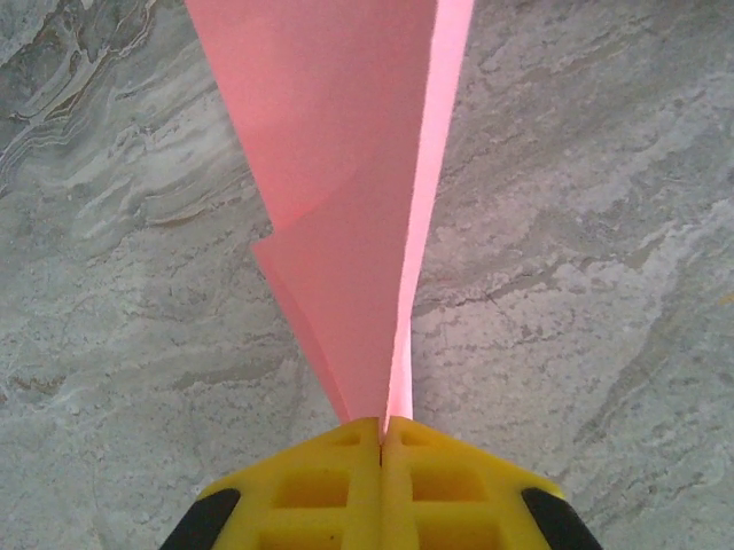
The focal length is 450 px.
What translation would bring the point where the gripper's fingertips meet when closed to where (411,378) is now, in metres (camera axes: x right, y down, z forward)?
(0.009, -0.006, 0.033)

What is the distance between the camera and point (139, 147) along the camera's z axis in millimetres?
170

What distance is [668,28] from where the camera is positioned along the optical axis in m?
0.11

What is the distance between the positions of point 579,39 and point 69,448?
227 mm

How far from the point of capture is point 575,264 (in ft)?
0.37

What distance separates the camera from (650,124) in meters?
0.11

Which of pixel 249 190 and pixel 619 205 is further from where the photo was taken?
pixel 249 190

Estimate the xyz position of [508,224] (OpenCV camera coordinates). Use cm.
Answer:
(3.6, -1.4, 11.8)

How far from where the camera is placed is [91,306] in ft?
0.58

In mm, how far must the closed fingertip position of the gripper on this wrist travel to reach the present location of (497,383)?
41

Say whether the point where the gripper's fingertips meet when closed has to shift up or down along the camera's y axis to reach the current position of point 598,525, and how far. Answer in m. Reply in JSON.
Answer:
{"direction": "down", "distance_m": 0.025}

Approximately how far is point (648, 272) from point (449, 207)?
51 mm

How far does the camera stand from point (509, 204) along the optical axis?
118mm

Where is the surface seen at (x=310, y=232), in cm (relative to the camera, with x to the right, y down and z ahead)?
(-1.9, -1.3, 13.8)

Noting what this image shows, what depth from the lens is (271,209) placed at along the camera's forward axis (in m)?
0.15

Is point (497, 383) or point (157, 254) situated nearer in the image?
point (497, 383)

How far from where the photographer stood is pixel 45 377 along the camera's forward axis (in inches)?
7.30

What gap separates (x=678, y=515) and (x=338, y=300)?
0.322 feet

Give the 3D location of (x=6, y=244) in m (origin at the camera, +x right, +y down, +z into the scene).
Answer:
(-0.163, -0.014, 0.198)

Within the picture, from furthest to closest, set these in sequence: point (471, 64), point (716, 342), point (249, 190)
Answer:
point (249, 190) → point (471, 64) → point (716, 342)

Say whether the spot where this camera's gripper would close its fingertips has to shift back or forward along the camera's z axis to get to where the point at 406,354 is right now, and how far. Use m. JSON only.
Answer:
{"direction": "forward", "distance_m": 0.034}

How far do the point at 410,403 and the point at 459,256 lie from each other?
0.04 metres

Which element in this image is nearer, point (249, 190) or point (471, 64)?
point (471, 64)

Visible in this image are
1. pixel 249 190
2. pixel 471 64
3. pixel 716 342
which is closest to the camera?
pixel 716 342

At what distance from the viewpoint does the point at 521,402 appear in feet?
0.38

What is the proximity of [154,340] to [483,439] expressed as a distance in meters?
0.12

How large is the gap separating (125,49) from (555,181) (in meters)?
0.17
